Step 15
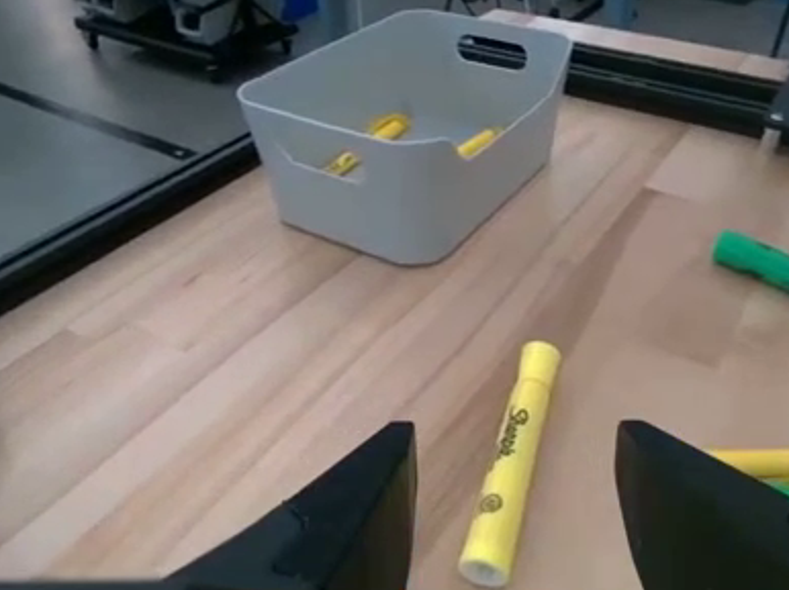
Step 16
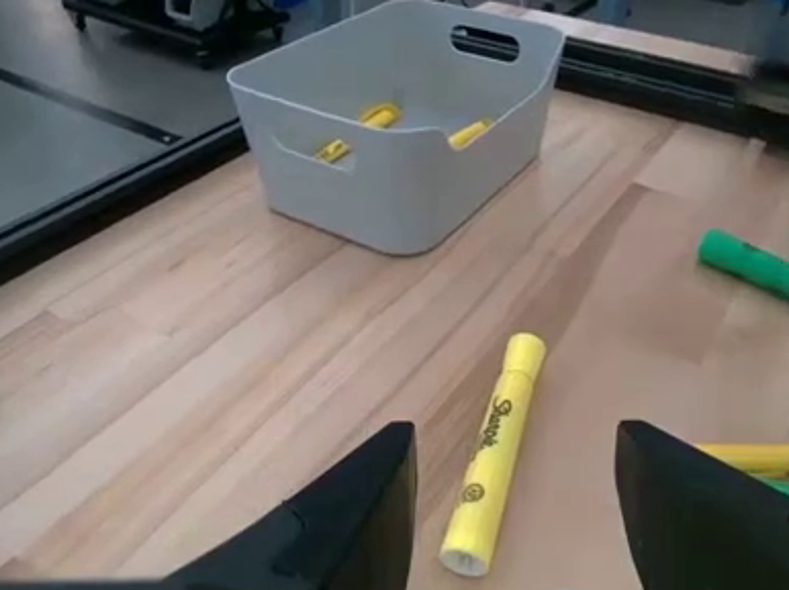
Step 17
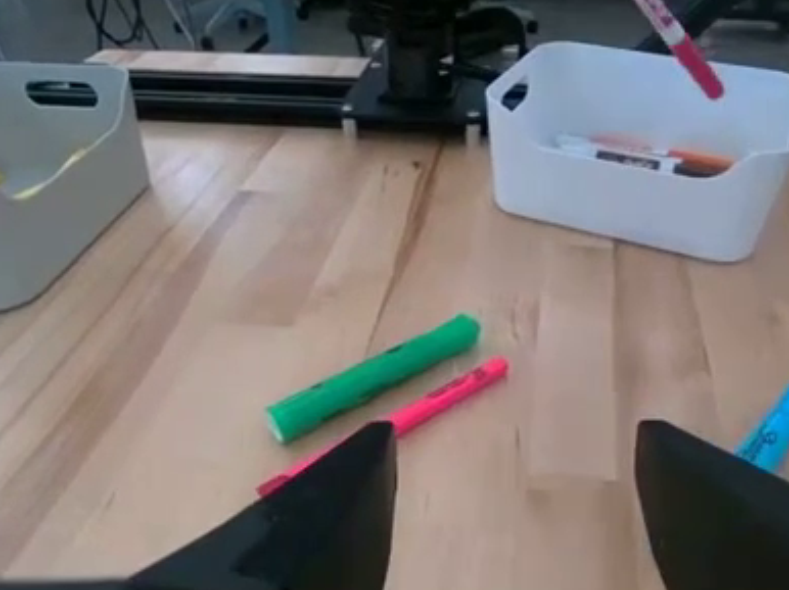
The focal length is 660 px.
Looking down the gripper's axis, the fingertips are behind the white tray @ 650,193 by 0.327 m.
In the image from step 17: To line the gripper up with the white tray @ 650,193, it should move 0.108 m right and 0.001 m up.
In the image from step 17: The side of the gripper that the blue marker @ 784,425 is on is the right.
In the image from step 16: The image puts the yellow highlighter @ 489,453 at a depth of 0.263 m.
